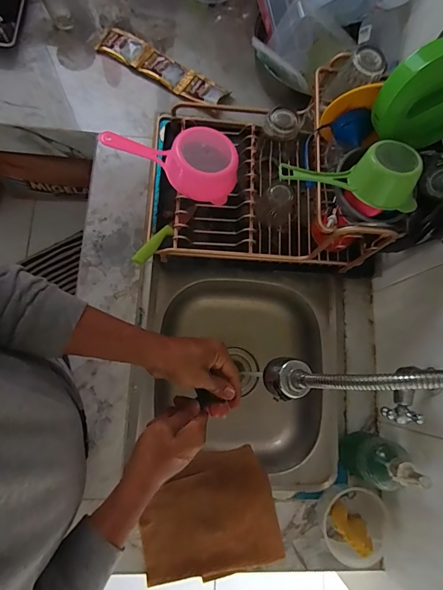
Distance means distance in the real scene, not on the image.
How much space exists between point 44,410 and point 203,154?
1.533 feet

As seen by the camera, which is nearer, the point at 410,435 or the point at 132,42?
the point at 410,435

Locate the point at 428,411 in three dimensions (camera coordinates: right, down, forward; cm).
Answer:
(30.8, 17.3, 54.1)

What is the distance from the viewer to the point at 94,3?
2.586 feet

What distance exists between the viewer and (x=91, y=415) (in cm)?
63.1

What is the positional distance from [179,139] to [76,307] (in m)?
0.334

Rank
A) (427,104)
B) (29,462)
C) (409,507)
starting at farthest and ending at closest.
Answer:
(409,507), (427,104), (29,462)

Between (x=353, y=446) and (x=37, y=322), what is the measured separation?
0.535m

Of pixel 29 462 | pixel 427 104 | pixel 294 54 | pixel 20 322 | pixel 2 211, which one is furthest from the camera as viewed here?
pixel 2 211

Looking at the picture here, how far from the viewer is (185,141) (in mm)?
611

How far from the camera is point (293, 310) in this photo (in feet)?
2.474

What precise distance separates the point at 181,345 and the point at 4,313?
0.209 meters

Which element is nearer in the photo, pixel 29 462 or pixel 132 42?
pixel 29 462

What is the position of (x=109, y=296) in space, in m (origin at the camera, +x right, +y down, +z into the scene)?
(-0.207, 0.003, 0.677)

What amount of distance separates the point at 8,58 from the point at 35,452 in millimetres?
798

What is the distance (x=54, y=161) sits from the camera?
1.199m

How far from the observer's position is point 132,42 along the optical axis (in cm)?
77.1

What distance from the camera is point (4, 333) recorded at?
0.393m

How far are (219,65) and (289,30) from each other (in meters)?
0.192

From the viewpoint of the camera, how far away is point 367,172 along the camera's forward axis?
0.469m

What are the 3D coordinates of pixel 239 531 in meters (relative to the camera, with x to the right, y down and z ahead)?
(0.030, 0.390, 0.602)

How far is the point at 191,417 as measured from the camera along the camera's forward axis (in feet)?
1.630

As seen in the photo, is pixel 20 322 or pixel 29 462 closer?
pixel 29 462
